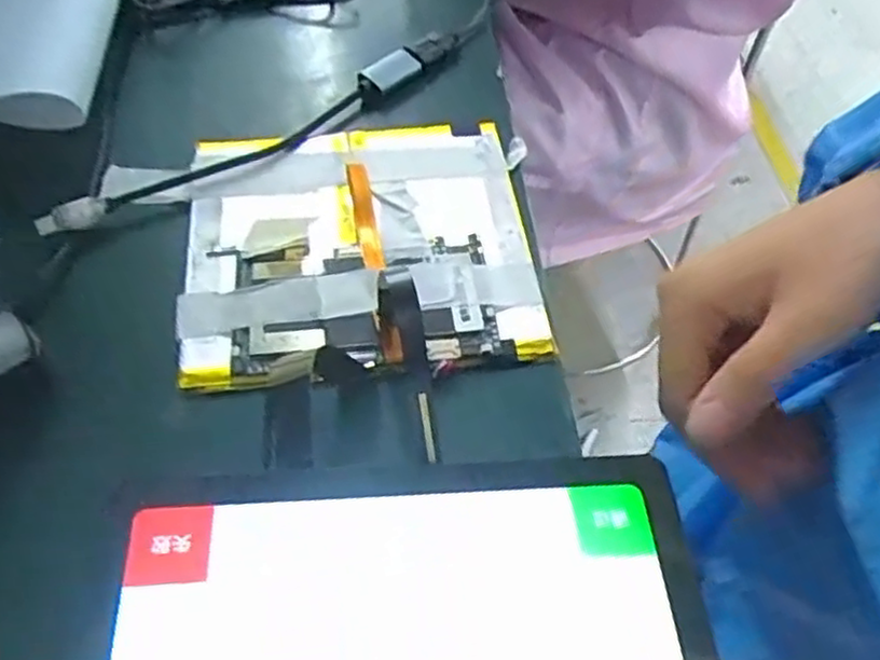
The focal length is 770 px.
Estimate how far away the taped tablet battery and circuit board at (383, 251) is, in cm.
29.9
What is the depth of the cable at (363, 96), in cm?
33.1
